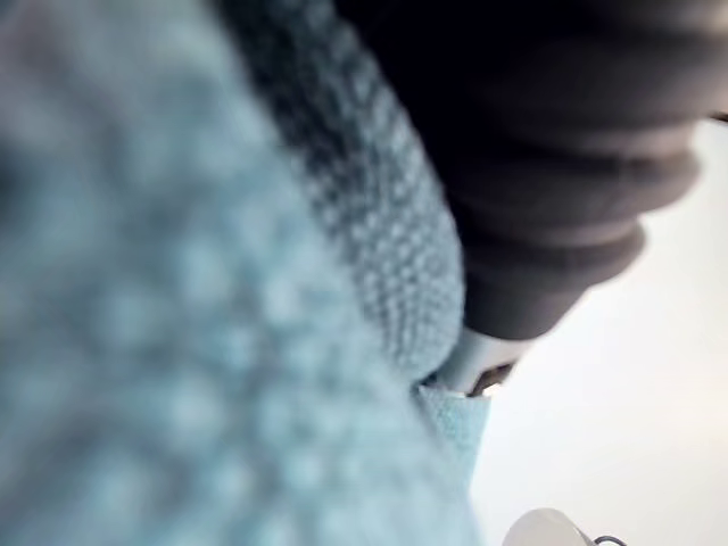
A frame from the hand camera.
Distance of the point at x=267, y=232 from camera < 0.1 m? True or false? true
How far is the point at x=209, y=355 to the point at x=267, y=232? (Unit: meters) approx. 0.046 m
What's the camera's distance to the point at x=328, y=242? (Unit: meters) approx. 0.078 m
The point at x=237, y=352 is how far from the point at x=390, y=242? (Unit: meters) approx. 0.050 m
